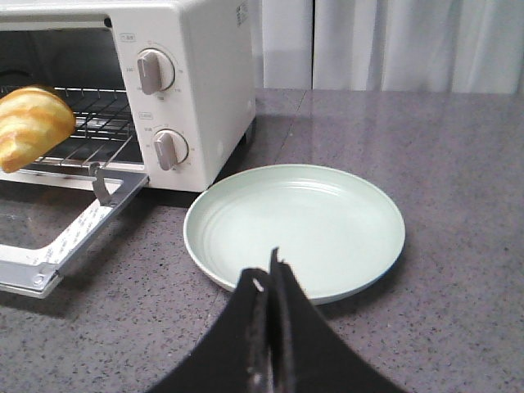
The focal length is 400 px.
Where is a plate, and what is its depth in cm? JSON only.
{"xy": [337, 229], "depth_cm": 38.3}
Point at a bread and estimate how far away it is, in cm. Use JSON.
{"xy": [37, 120], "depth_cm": 37.6}
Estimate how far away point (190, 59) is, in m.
0.340
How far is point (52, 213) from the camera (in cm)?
43.6
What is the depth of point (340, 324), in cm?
29.7
